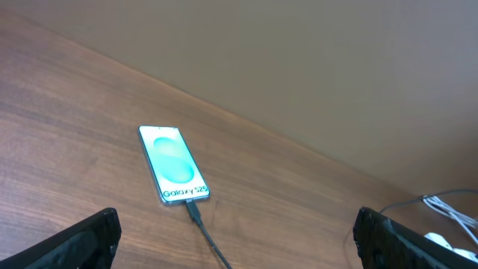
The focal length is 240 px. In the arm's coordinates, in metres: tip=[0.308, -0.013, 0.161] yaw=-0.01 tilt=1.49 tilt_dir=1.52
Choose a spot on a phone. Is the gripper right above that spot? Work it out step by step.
Phone: at (180, 182)
Going straight down, the gripper lands: below the image
Offset right in the image: about -0.002 m
Offset up in the image: about 0.185 m
Image right, in the arm's axes = (cos(yaw), sin(yaw)) = (cos(-0.01), sin(-0.01)) = (1.000, -0.010)
Image up, in the arm's axes = (-sin(yaw), cos(yaw)) = (0.010, 1.000)
Move = offset right * image right + offset up * image up = -0.002 * (1.000, -0.010) + 0.185 * (0.010, 1.000) = (0.000, 0.185) m
Goal = tip + move = (0.308, -0.013) + (0.000, 0.185) = (0.308, 0.172) m
Length of the move = sqrt(0.000^2 + 0.185^2) = 0.185 m
Lined up (within 0.02 m)? 0.185 >= 0.02, so no
